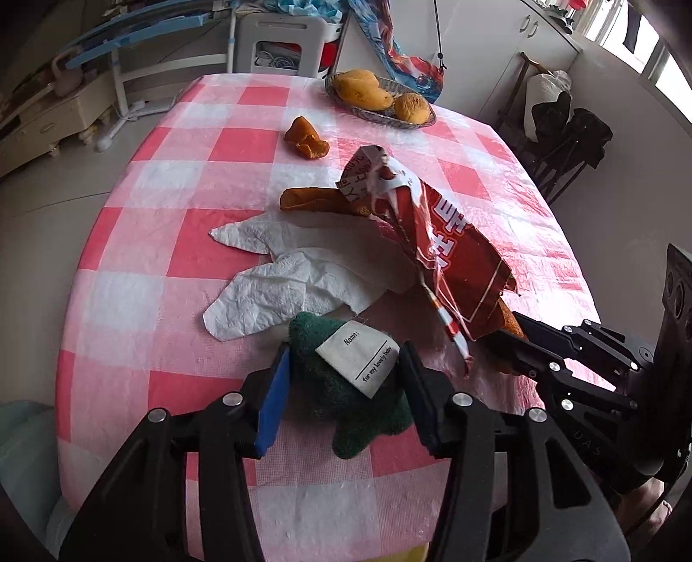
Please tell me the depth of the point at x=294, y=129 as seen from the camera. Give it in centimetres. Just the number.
20.6

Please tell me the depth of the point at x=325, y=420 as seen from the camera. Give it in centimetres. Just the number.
11.5

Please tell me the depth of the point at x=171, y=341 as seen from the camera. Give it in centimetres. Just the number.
11.4

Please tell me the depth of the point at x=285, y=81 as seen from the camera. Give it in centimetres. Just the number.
27.6

